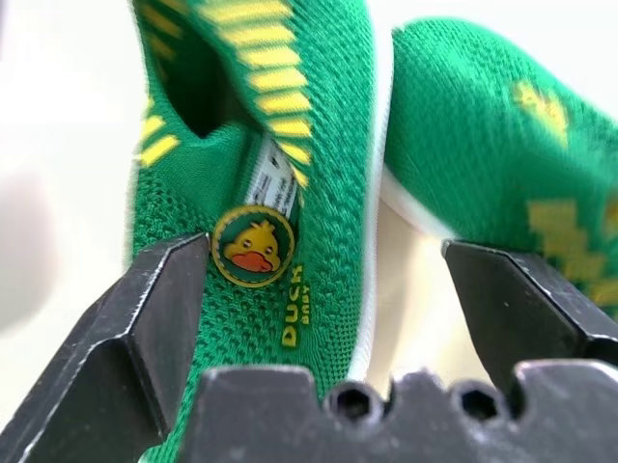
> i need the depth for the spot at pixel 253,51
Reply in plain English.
It's roughly 92 mm from the lens.
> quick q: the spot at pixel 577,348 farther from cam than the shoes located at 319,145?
No
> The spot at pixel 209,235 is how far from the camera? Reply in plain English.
About 111 mm from the camera.
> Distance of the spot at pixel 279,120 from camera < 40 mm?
No
